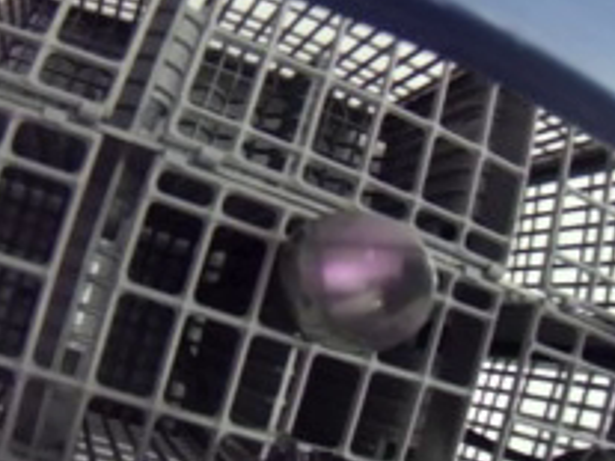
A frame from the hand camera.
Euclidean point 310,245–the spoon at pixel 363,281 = 13 millimeters
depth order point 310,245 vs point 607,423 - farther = point 607,423
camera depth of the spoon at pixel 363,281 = 135 millimeters
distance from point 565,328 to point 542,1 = 137 millimeters
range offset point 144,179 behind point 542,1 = 81 millimeters
